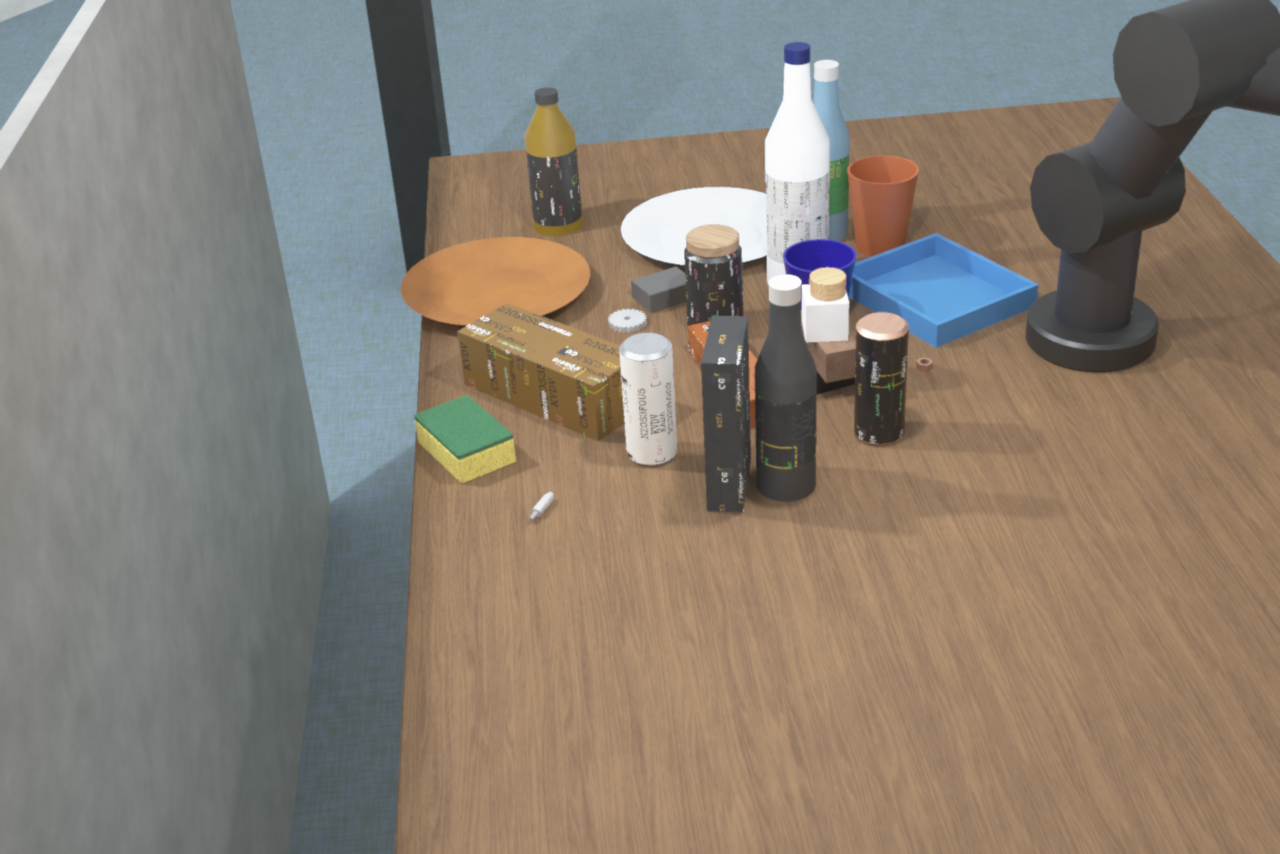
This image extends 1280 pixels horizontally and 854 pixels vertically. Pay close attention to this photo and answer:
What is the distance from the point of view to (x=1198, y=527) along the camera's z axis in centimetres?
150.6

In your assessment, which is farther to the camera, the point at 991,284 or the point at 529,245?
the point at 529,245

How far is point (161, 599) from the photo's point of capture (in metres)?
1.55

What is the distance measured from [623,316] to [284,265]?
1.78m

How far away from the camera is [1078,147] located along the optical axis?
1.67 m

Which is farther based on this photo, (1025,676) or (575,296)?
(575,296)

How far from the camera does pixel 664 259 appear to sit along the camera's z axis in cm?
200.0

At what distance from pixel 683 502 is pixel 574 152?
665mm

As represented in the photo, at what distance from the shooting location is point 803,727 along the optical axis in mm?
1310

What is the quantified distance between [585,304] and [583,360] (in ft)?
0.88

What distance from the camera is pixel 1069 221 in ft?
5.53

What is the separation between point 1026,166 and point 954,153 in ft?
0.35

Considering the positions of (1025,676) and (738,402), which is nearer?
(1025,676)

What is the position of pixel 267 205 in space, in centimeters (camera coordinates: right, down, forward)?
(-55.8, -33.2, 236.4)

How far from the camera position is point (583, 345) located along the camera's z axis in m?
1.72

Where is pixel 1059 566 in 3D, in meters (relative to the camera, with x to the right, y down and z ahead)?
(0.390, 0.130, 1.469)

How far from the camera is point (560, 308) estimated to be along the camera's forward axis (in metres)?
1.95

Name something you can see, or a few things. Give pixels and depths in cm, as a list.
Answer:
- block [824, 318]: 170.0 cm
- bottle [796, 165]: 184.9 cm
